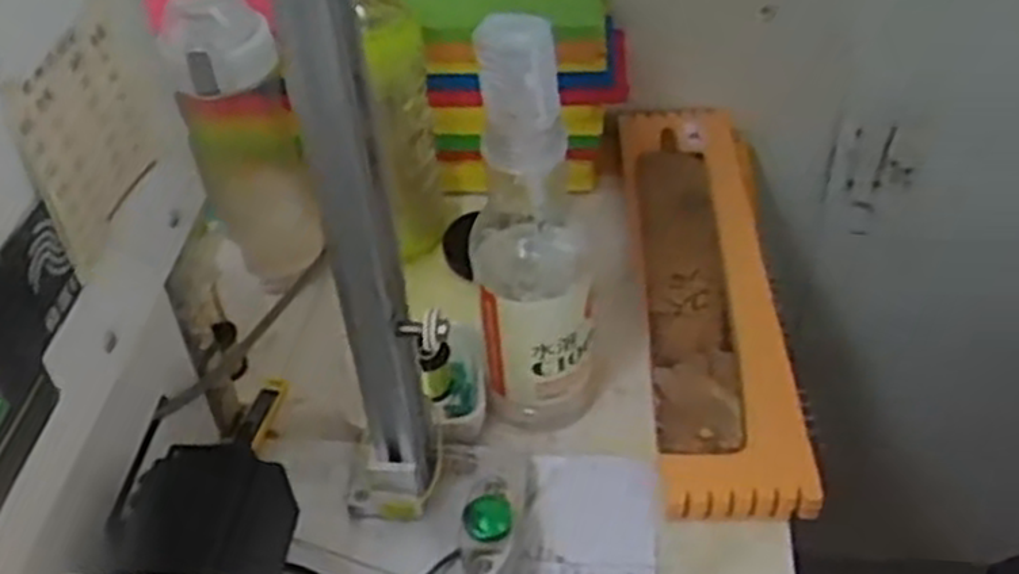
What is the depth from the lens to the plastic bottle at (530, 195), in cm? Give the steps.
Edge pixels: (491, 13), (551, 429)
Real size across the view ≈ 21.3 cm
Size in pixels = sqrt((551 - 491)^2 + (429 - 13)^2) = 420 px
Focal length ≈ 1020 px
Depth = focal length * real size / size in pixels = 1020 * 21.3 / 420 = 51.7 cm
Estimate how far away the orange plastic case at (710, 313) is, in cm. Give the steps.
Edge pixels: (694, 109), (747, 519)
Real size across the view ≈ 25.9 cm
Size in pixels = sqrt((747 - 694)^2 + (519 - 109)^2) = 413 px
Depth = focal length * real size / size in pixels = 1020 * 25.9 / 413 = 64.0 cm
